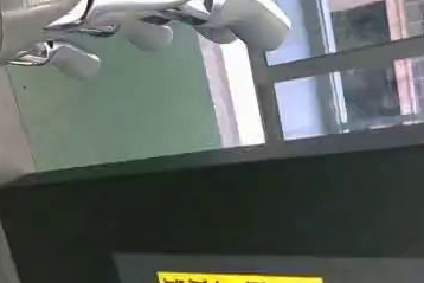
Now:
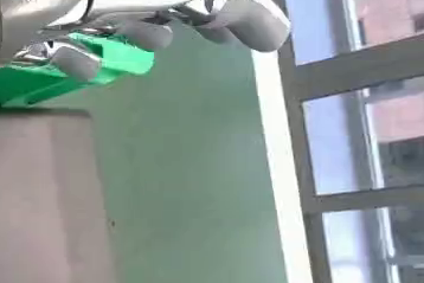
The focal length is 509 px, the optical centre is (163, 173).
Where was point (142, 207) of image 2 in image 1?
[54, 69]
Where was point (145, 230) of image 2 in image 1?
[59, 92]
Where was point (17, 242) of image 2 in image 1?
out of view
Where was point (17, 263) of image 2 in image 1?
out of view
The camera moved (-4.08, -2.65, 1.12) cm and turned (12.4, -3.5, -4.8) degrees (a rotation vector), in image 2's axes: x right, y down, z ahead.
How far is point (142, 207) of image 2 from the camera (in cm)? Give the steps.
Same point in image 1: (54, 69)
Lens distortion: small
Without the rotation = (54, 69) rotated by (-12.4, 3.5, 4.8) degrees = (92, 174)
Parallax in x = 92 - 142 = -50 px
Pixels from centre = 92 - 163 = -71 px
Depth = (focal length * move right - pixels from centre * move ahead) / parallax = (509 * (-4.08) - (-71) * 1.12) / (-50) = (-2076.72 - (-79.52)) / (-50) = -1997.2 / (-50) = 39.9 cm
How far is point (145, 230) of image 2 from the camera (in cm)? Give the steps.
Same point in image 1: (59, 92)
Lens distortion: small
Without the rotation = (59, 92) rotated by (-12.4, 3.5, 4.8) degrees = (95, 196)
Parallax in x = 95 - 145 = -50 px
Pixels from centre = 95 - 163 = -68 px
Depth = (focal length * move right - pixels from centre * move ahead) / parallax = (509 * (-4.08) - (-68) * 1.12) / (-50) = (-2076.72 - (-76.16)) / (-50) = -2000.56 / (-50) = 40.0 cm
